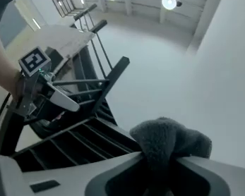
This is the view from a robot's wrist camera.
- Depth estimate for the spot at pixel <124, 120>, please. Roughly is fine.
- 2.9 m.
- What's the distance between the cloth at <162, 154> and the spot at pixel <148, 26>? Roughly is fine.
- 5.2 m.
- does the spot at pixel <150, 70> sit closer to the lens than the spot at pixel <176, 141> does
Answer yes or no.
- No.
- Let me know the depth of the spot at pixel <151, 79>. Roughly is fine.
- 3.1 m.
- Say how far the spot at pixel <151, 79> is from the spot at pixel <159, 13>. Roughly is fine.
- 3.3 m.
- Please tell me the depth of the spot at pixel <148, 26> as seen from the camera. Roughly is fine.
- 4.1 m.
- Measure the spot at pixel <124, 120> to the spot at pixel <96, 79>, straight line. Roughly is fine.
- 1.5 m.
- Range to the spot at pixel <96, 79>? Roughly is fine.
- 1.7 m.
